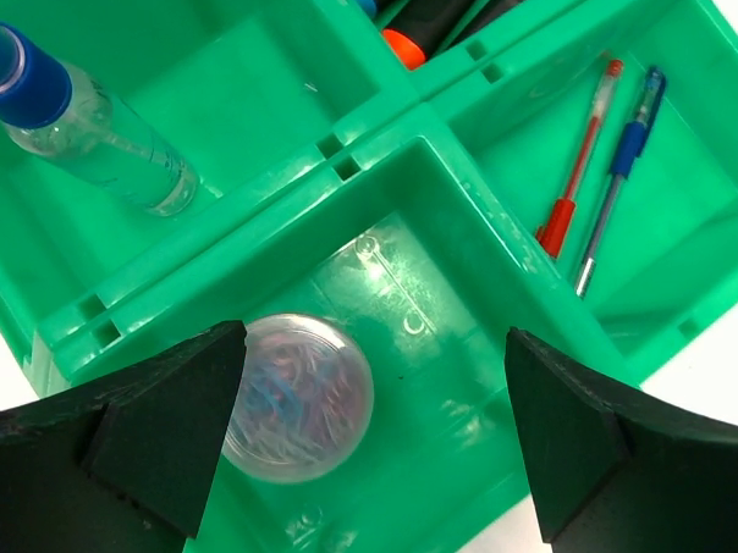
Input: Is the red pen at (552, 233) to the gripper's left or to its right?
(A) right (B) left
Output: A
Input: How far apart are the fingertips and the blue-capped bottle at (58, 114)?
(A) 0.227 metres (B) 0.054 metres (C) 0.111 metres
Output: C
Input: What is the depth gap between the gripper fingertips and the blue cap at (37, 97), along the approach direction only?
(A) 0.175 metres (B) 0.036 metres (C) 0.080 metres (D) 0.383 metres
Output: B
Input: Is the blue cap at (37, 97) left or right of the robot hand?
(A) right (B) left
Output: B
